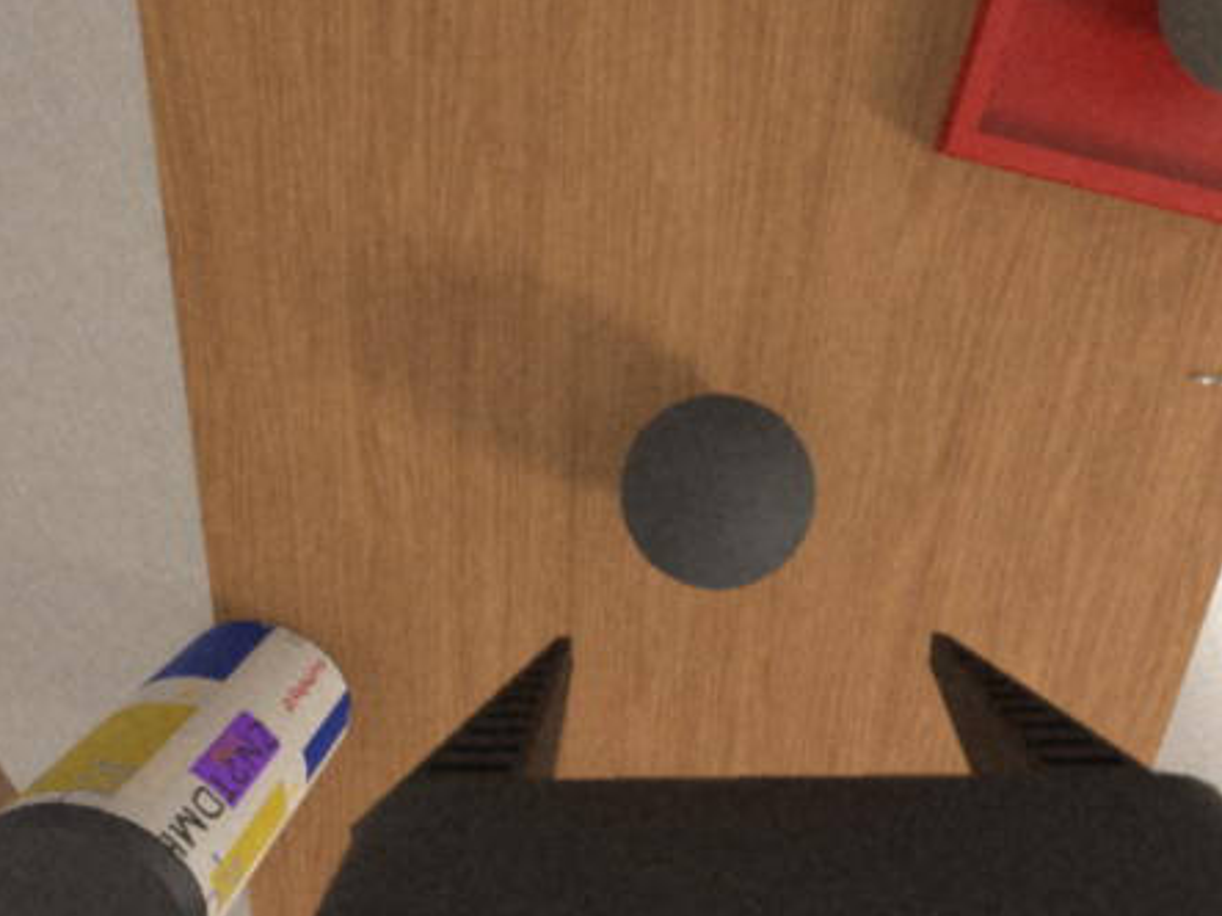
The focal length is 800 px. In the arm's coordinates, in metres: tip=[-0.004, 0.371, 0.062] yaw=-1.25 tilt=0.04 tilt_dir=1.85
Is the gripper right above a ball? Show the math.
Ball: pixel (718, 492)
Spot straight below the gripper: (739, 453)
Gap right in the picture ~ -0.006 m
Gap up in the picture ~ -0.009 m
Picture right, in the arm's axes = (cos(yaw), sin(yaw)) = (cos(-1.25), sin(-1.25)) = (0.315, -0.949)
Picture up, in the arm's axes = (-sin(yaw), cos(yaw)) = (0.949, 0.315)
Move = gap right * picture right + gap up * picture up = -0.006 * (0.315, -0.949) + (-0.009) * (0.949, 0.315) = (-0.010, 0.003) m
New position = tip + move = (-0.004, 0.371) + (-0.010, 0.003) = (-0.014, 0.374) m
Distance to move = sqrt((-0.010)**2 + 0.003**2) = 0.010 m
Lined up (within 0.02 m)? 0.010 < 0.02, so yes
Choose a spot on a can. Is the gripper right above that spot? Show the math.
Can: pixel (158, 812)
Spot straight below the gripper: (739, 453)
Gap right in the picture ~ -0.175 m
Gap up in the picture ~ -0.101 m
Picture right, in the arm's axes = (cos(yaw), sin(yaw)) = (cos(-1.25), sin(-1.25)) = (0.315, -0.949)
Picture up, in the arm's axes = (-sin(yaw), cos(yaw)) = (0.949, 0.315)
Move = gap right * picture right + gap up * picture up = -0.175 * (0.315, -0.949) + (-0.101) * (0.949, 0.315) = (-0.151, 0.134) m
New position = tip + move = (-0.004, 0.371) + (-0.151, 0.134) = (-0.155, 0.505) m
Distance to move = sqrt((-0.151)**2 + 0.134**2) = 0.202 m
Lined up (within 0.02 m)? 0.202 >= 0.02, so no
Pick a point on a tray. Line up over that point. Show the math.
Tray: pixel (1107, 42)
Spot straight below the gripper: (739, 453)
Gap right in the picture ~ 0.115 m
Gap up in the picture ~ 0.119 m
Picture right, in the arm's axes = (cos(yaw), sin(yaw)) = (cos(-1.25), sin(-1.25)) = (0.315, -0.949)
Picture up, in the arm's axes = (-sin(yaw), cos(yaw)) = (0.949, 0.315)
Move = gap right * picture right + gap up * picture up = 0.115 * (0.315, -0.949) + 0.119 * (0.949, 0.315) = (0.149, -0.072) m
New position = tip + move = (-0.004, 0.371) + (0.149, -0.072) = (0.145, 0.299) m
Distance to move = sqrt(0.149**2 + (-0.072)**2) = 0.165 m
Lined up before moving (within 0.02 m)? 0.165 >= 0.02, so no
